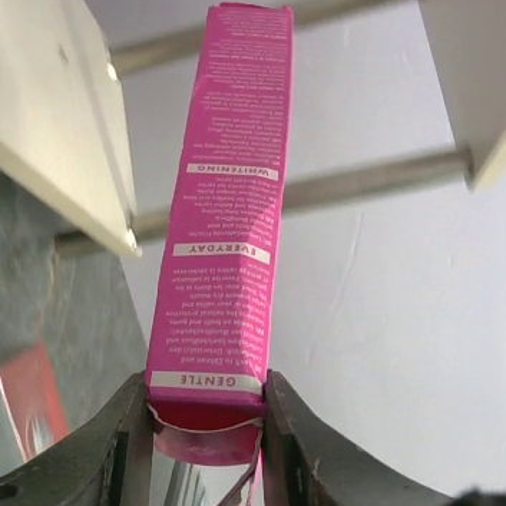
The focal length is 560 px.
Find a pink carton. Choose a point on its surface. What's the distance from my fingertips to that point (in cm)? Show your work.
Where the fingertips would meet: at (208, 386), depth ≈ 14.9 cm
Pink carton: at (211, 327), depth ≈ 13.8 cm
Forward = object depth − fingertip depth = 13.8 − 14.9 = -1.1 cm
Right of the fingertips ≈ 0.1 cm
Down from the fingertips ≈ -1.6 cm
Straight-line distance = √(forward² + right² + down²) = √((-1.1)² + 0.1² + (-1.6)²) = 1.9 cm
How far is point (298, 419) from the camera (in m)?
0.106
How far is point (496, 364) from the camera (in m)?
0.691
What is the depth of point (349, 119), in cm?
59.4
